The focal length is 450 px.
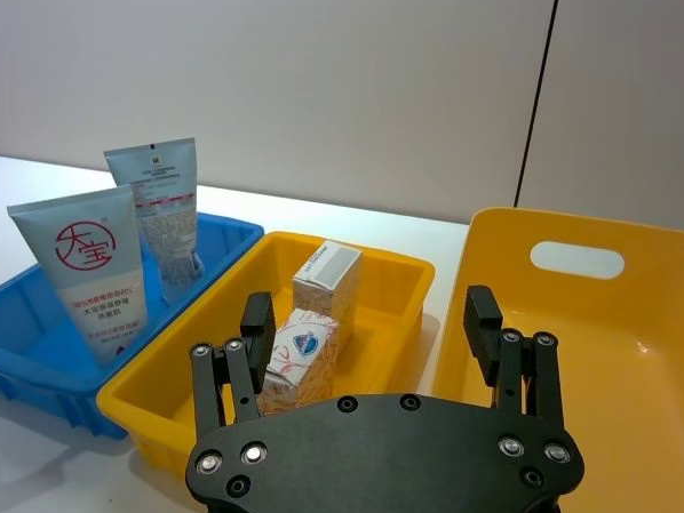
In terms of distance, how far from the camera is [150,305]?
0.49 metres

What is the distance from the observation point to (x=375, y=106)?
574 millimetres

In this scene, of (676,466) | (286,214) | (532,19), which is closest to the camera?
(676,466)

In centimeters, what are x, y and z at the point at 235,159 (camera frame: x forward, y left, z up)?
(69.1, 16.4, 14.9)

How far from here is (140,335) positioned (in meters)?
0.35

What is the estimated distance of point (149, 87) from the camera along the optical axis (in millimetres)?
657

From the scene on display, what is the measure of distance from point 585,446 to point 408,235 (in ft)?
1.08

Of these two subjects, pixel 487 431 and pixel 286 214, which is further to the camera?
pixel 286 214

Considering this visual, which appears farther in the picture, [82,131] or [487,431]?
[82,131]

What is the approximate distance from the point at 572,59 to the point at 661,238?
0.703ft

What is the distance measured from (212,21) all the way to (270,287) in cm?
36.1

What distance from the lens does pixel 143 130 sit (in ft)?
2.32

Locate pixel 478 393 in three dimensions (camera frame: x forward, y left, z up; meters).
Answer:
(0.384, -0.117, -0.118)

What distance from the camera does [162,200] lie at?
0.39m

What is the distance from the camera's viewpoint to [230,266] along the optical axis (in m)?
0.43

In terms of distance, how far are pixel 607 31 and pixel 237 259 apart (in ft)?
1.43

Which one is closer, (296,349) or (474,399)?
(296,349)

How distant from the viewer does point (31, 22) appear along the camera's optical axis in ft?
2.15

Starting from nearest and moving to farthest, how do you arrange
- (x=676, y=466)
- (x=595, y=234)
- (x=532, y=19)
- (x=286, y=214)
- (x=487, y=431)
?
1. (x=487, y=431)
2. (x=676, y=466)
3. (x=595, y=234)
4. (x=532, y=19)
5. (x=286, y=214)

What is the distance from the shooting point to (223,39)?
58.3 centimetres

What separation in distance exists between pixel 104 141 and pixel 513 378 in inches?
30.97

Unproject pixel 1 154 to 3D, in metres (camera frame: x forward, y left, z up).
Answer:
(0.844, 0.636, 0.191)

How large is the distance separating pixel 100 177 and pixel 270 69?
1.237 ft
